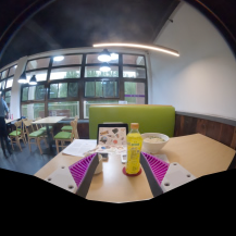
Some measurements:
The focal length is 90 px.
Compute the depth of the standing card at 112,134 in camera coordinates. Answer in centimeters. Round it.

72

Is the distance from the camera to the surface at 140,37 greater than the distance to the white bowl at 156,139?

Yes.

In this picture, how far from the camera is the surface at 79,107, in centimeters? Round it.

298

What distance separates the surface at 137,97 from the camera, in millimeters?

3183

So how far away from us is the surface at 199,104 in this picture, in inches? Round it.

39

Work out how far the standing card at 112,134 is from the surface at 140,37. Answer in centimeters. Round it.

312

